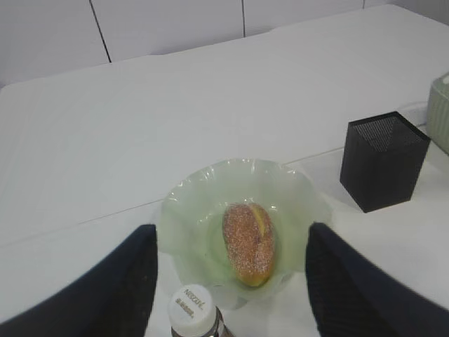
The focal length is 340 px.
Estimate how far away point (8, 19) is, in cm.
84.5
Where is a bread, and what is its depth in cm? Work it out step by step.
Position in the image: (248, 235)
Edges: (245, 204), (253, 286)
Apparent size = sqrt((253 - 245)^2 + (286 - 204)^2) = 82 px
Real size: about 9.5 cm
Depth = focal length * real size / apparent size = 340 * 9.5 / 82 = 39.4 cm
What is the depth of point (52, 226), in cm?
53.3
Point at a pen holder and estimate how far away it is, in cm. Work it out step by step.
Position in the image: (386, 149)
Edges: (377, 208), (392, 112)
Apparent size = sqrt((392 - 377)^2 + (208 - 112)^2) = 97 px
Real size: about 13.1 cm
Depth = focal length * real size / apparent size = 340 * 13.1 / 97 = 45.9 cm
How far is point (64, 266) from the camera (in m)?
0.473
